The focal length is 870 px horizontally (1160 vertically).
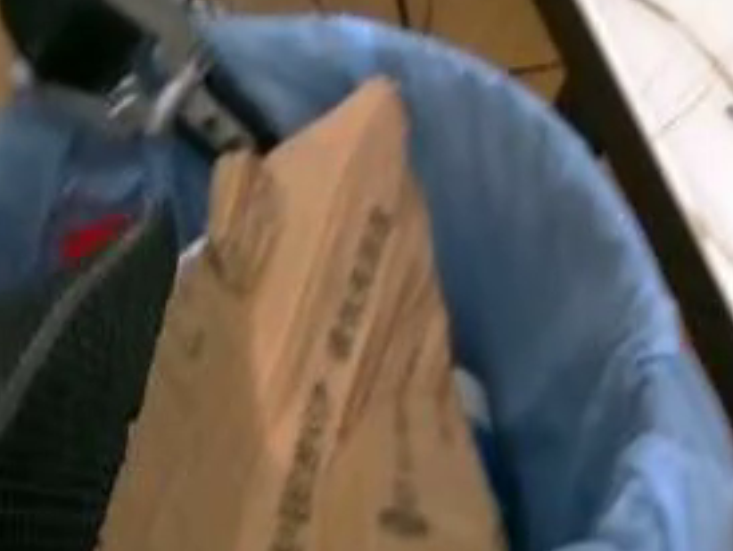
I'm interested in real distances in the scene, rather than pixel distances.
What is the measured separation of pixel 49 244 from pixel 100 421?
0.218 m

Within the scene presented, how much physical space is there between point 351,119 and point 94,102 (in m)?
0.081

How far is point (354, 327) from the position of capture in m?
0.255

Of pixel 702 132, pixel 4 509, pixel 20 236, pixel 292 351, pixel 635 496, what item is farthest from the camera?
pixel 702 132

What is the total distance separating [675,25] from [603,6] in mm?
38

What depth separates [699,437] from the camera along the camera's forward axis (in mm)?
210

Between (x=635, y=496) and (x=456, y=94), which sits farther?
(x=456, y=94)

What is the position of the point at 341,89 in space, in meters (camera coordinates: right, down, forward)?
(-0.008, -0.049, 0.308)

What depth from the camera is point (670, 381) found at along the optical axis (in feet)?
0.716

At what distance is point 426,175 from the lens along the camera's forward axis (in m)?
0.312

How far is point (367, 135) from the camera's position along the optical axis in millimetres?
276

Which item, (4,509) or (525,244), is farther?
(525,244)

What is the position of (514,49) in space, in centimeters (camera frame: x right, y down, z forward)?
(29.6, -33.6, 169.0)

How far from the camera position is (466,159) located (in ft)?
0.988

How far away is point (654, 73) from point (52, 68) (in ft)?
0.867

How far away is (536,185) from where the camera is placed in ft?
0.922

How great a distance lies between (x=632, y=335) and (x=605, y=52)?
7.63 inches

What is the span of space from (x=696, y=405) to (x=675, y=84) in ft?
0.693

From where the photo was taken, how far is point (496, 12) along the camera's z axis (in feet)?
5.735

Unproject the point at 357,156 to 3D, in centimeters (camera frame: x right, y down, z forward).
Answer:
(-0.2, -2.8, 27.1)

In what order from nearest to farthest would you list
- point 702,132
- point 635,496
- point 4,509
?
1. point 4,509
2. point 635,496
3. point 702,132

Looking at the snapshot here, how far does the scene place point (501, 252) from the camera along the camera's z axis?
0.999 feet
